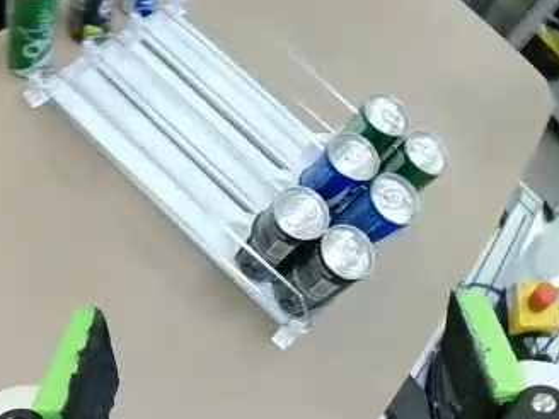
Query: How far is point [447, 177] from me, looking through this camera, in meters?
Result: 0.807 m
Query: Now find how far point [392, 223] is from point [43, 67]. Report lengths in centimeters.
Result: 40.2 cm
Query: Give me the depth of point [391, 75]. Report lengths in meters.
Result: 0.852 m
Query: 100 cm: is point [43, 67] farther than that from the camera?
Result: no
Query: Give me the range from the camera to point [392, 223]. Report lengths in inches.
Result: 22.0 in
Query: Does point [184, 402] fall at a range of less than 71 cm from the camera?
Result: yes
